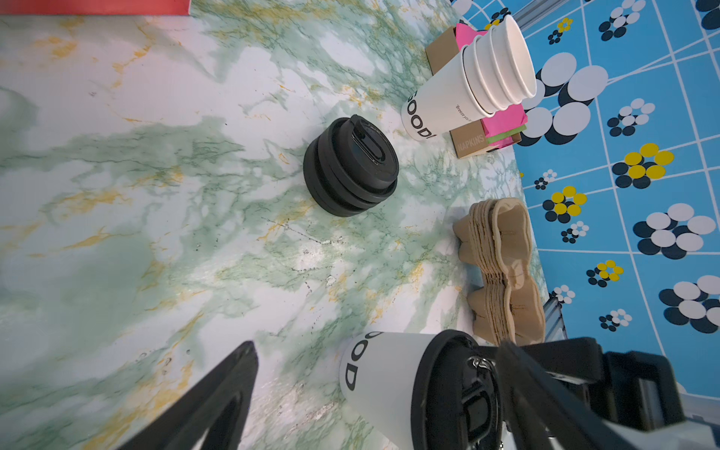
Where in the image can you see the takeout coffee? [383, 383]
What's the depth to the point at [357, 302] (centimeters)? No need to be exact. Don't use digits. Twenty-seven centimetres.
